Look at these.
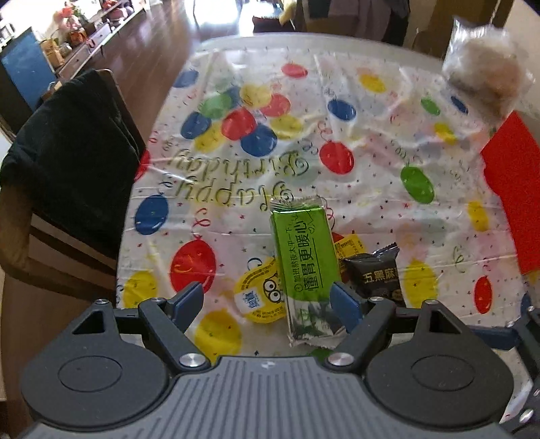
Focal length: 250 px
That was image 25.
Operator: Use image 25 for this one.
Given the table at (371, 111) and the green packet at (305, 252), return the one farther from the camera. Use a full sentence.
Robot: Of the table at (371, 111) and the green packet at (305, 252), the one farther from the camera is the table.
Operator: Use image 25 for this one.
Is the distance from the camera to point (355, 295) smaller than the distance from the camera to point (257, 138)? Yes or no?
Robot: yes
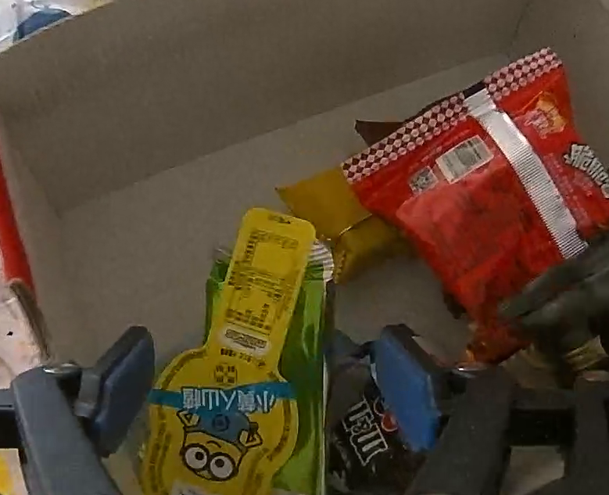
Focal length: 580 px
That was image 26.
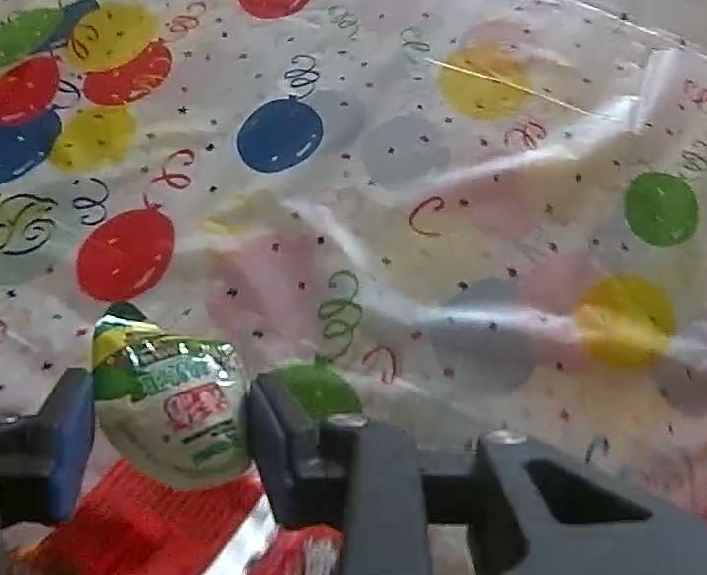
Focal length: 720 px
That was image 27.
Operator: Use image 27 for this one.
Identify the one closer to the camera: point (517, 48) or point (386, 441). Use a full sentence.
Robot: The nearer to the camera, of point (517, 48) and point (386, 441), is point (386, 441).
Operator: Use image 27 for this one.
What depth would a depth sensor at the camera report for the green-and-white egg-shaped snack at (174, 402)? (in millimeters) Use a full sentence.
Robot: Relative to the camera, the green-and-white egg-shaped snack at (174, 402) sits at a depth of 131 mm.
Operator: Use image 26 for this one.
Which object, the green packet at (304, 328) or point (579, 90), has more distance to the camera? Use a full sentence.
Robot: Given the green packet at (304, 328) and point (579, 90), the farther one from the lens is point (579, 90).
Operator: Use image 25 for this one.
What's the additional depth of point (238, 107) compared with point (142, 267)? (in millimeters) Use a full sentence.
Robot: Point (238, 107) is farther from the camera than point (142, 267) by 87 mm.
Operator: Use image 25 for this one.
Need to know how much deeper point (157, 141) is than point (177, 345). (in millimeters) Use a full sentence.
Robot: From the camera, point (157, 141) is more distant than point (177, 345) by 218 mm.
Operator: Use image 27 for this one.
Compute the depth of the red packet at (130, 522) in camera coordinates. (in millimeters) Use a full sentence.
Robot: In camera coordinates, the red packet at (130, 522) has a depth of 198 mm.
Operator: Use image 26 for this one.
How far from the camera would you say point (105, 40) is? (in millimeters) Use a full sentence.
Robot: The distance from the camera to point (105, 40) is 201 mm.
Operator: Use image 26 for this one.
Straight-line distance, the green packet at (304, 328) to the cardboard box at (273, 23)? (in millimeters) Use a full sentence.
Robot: distance from the green packet at (304, 328) to the cardboard box at (273, 23) is roughly 126 mm
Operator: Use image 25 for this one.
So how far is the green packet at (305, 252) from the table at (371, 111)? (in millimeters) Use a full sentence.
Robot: The straight-line distance between the green packet at (305, 252) and the table at (371, 111) is 243 mm.
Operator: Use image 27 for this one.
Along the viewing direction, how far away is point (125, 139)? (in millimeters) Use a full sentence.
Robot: Relative to the camera, point (125, 139) sits at a depth of 323 mm.
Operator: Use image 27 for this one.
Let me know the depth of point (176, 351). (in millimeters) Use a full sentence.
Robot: The camera is separated from point (176, 351) by 140 mm.
